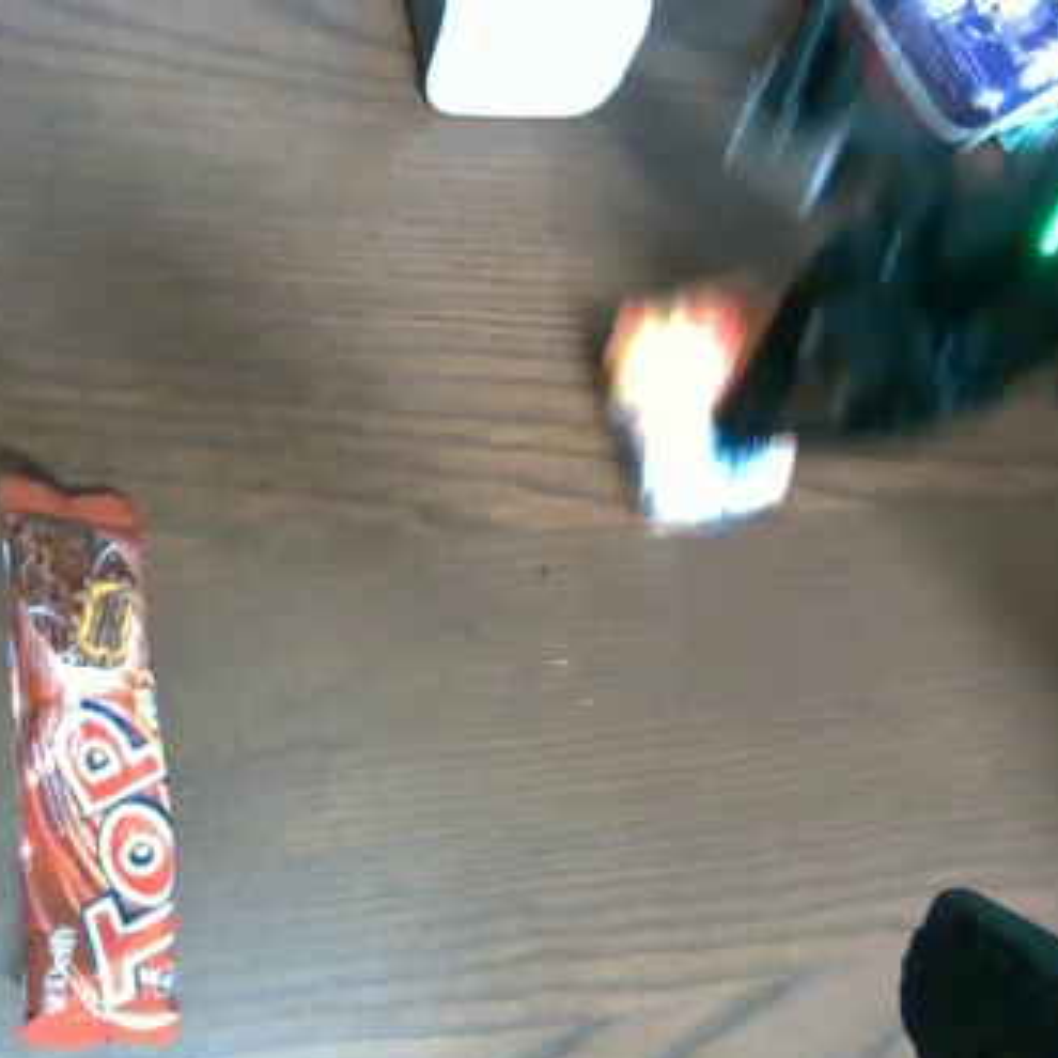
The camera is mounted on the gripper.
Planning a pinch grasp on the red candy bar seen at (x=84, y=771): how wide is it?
~4.5 cm
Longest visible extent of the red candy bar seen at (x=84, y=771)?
~18.1 cm
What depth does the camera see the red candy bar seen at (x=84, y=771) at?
~32.1 cm
